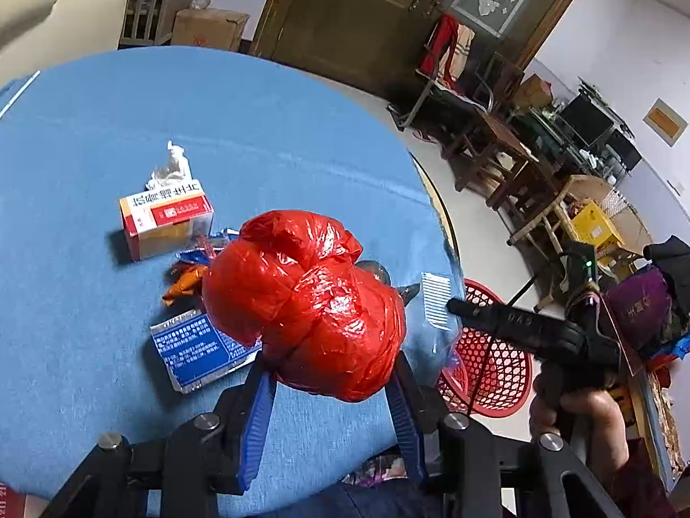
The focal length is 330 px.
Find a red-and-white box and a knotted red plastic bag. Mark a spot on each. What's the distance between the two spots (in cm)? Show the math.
Red-and-white box: at (162, 218), depth ≈ 24.3 cm
Knotted red plastic bag: at (287, 283), depth ≈ 8.9 cm
Offset in the image plane ≈ 13.4 cm
Depth offset = 24.3 - 8.9 = 15.4 cm
Total distance = √(offset in the image plane² + depth offset²) = √(13.4² + 15.4²) = 20.4 cm
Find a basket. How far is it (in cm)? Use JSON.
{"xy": [504, 388], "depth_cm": 48.6}
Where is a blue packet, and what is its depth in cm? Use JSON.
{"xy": [195, 351], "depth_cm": 22.4}
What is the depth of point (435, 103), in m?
2.475
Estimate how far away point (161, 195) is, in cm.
25.6
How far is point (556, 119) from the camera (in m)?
2.095
